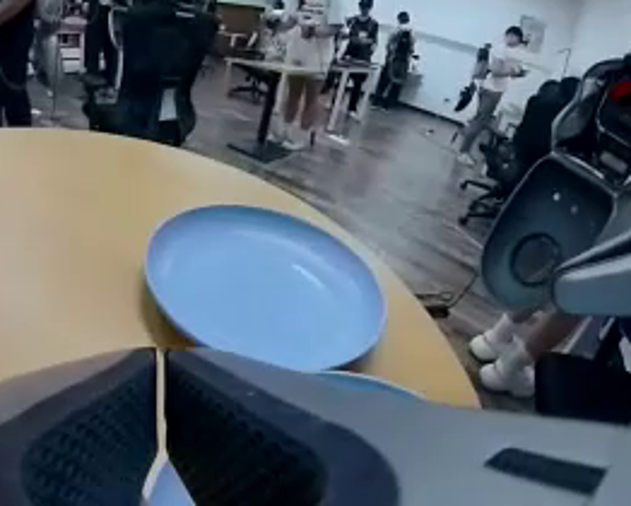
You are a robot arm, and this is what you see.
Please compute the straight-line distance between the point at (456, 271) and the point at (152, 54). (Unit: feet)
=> 7.0 feet
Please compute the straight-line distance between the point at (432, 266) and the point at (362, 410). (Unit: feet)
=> 7.8 feet
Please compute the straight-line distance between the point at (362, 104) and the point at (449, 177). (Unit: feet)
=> 6.7 feet
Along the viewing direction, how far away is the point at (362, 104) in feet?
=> 17.9 feet
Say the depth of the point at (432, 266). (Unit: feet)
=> 7.8 feet
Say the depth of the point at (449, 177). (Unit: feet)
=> 13.6 feet
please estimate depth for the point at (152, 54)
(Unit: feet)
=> 4.4 feet
